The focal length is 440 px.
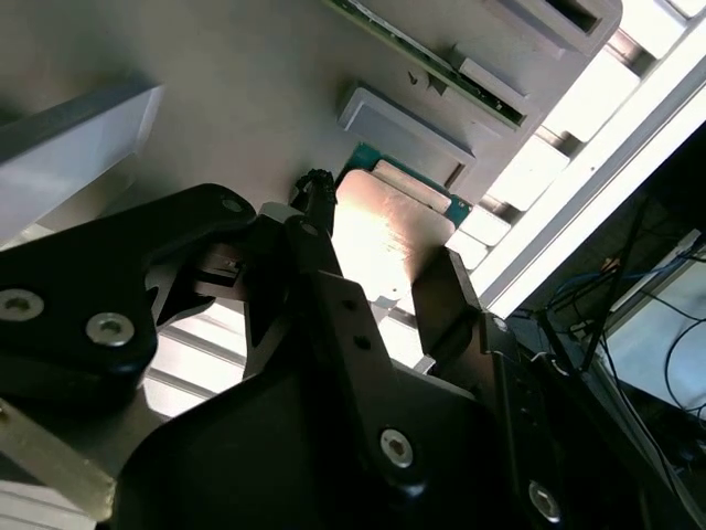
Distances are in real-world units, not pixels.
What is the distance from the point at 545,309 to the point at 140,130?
1.152 metres

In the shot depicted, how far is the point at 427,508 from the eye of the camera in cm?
6.3

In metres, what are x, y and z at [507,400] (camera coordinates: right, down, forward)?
(0.031, 0.028, 0.087)

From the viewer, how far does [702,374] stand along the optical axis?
1256mm

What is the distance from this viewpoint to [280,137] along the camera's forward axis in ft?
0.613

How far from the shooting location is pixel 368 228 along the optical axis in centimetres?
15.0

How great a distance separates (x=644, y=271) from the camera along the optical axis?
37.62 inches

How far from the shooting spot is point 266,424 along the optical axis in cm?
6.7

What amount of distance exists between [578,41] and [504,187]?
2.83 inches

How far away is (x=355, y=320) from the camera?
0.086 metres

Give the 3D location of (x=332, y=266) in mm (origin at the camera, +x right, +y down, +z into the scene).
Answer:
(-5, 1, 104)

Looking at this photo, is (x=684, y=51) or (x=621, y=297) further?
(x=621, y=297)

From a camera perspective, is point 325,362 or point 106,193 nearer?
point 325,362

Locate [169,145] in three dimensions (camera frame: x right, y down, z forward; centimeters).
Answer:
(-7.9, -5.0, 18.9)

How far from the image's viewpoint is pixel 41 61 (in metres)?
0.172

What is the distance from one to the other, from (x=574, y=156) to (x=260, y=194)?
0.143m

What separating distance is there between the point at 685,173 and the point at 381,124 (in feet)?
3.464

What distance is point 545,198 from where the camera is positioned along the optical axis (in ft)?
0.681

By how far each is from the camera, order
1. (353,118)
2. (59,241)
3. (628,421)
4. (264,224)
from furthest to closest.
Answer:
(628,421)
(353,118)
(264,224)
(59,241)

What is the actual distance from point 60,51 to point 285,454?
7.32 inches

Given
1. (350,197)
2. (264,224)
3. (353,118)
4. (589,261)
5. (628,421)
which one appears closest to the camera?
(264,224)

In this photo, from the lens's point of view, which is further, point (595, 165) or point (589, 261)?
point (589, 261)

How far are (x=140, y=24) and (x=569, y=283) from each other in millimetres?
1273
